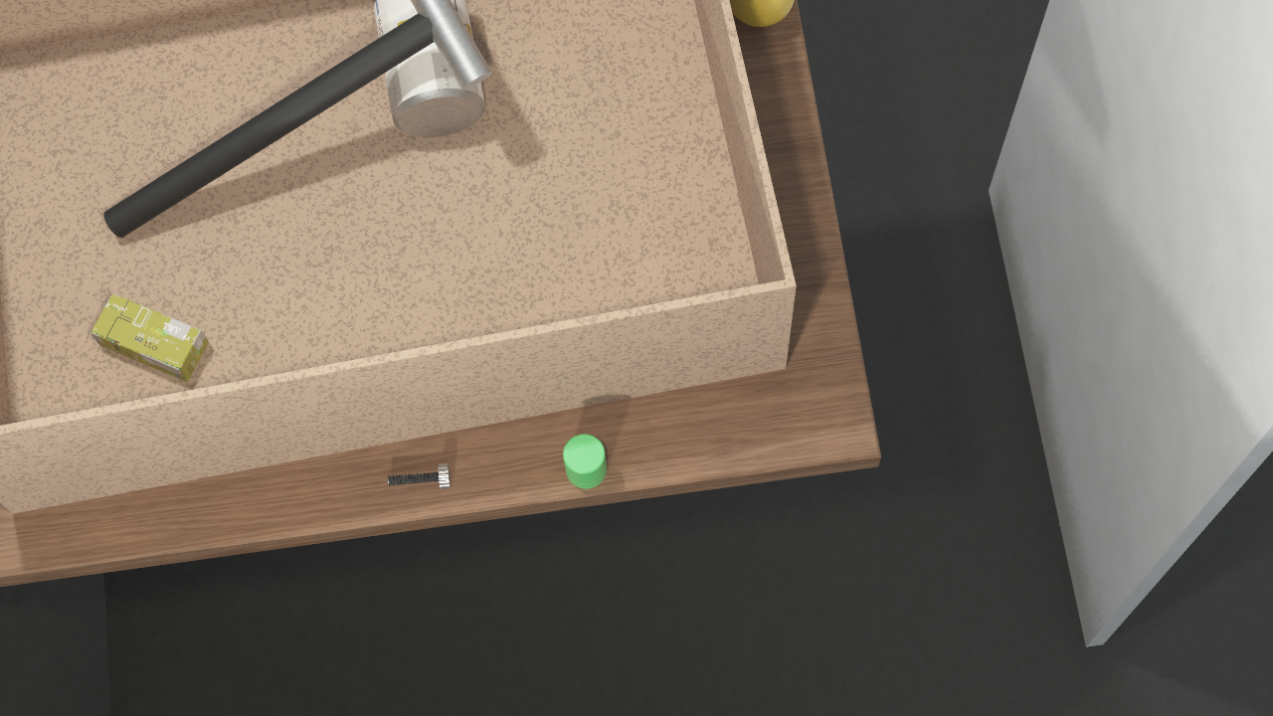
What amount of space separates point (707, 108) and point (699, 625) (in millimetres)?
871

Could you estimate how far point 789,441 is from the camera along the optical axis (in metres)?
1.577

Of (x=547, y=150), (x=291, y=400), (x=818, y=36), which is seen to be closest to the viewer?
(x=291, y=400)

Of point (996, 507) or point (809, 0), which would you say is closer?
point (996, 507)

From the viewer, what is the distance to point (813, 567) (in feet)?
7.873

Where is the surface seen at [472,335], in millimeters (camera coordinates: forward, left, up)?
(1610, 127, 17)

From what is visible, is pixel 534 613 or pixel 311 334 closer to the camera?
pixel 311 334

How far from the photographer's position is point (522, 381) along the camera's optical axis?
1.512 metres

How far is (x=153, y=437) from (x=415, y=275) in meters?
0.259

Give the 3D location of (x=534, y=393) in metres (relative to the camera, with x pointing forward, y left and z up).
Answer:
(1.541, 0.076, -0.026)

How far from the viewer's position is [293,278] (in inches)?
64.17

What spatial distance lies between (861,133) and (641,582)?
0.636m

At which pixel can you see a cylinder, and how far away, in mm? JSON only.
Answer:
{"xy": [585, 460], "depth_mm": 1533}

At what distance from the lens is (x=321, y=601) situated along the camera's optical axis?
240.1 centimetres

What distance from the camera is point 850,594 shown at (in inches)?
94.00

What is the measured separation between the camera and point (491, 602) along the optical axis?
2.395 meters

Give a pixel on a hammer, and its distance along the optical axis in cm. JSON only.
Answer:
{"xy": [307, 104], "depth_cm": 158.4}

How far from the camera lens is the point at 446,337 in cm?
161.0

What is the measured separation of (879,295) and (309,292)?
104.6 cm
